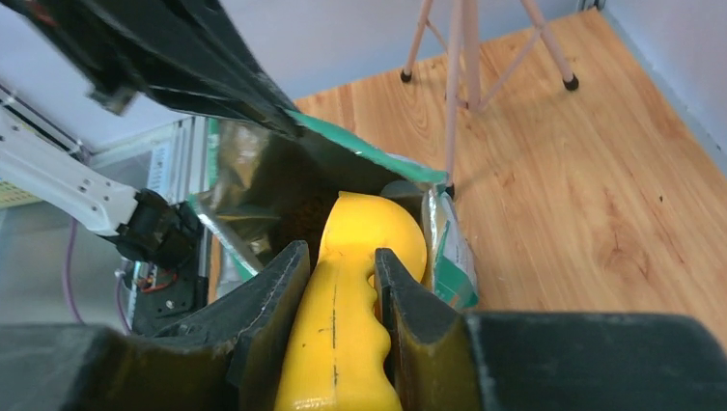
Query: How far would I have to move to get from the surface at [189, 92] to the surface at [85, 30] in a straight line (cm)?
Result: Roughly 5.4 cm
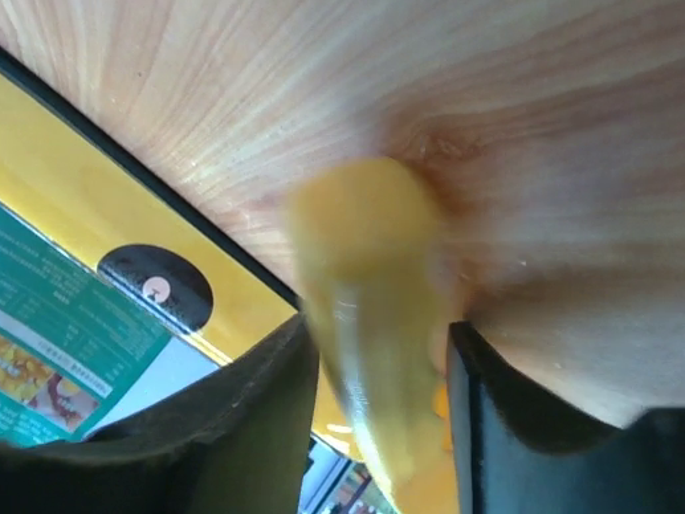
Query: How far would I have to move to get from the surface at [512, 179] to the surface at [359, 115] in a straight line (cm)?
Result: Roughly 2.8 cm
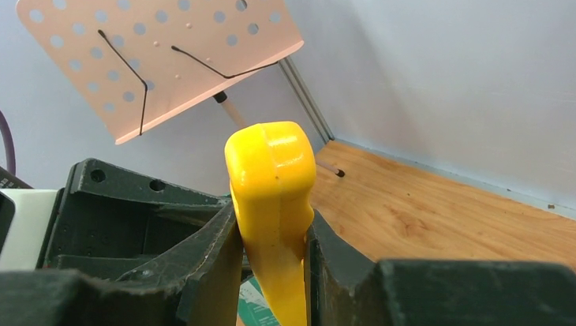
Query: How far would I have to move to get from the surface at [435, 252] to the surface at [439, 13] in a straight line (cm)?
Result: Roughly 43.9 cm
